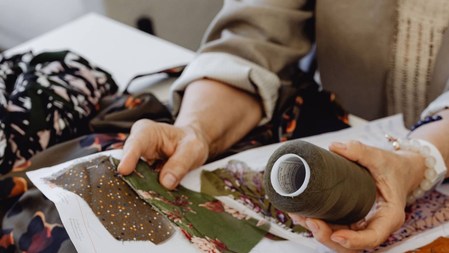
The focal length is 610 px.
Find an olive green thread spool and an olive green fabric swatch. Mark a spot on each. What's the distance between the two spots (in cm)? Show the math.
Olive green thread spool: pixel (318, 183), depth ≈ 47.4 cm
Olive green fabric swatch: pixel (199, 216), depth ≈ 55.4 cm
Offset across the image ≈ 10.8 cm
Depth offset = 55.4 - 47.4 = 8.0 cm
Straight-line distance = √(offset across the image² + depth offset²) = √(10.8² + 8.0²) = 13.4 cm
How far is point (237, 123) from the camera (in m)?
0.70
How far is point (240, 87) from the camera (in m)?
0.71
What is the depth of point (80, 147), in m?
0.62
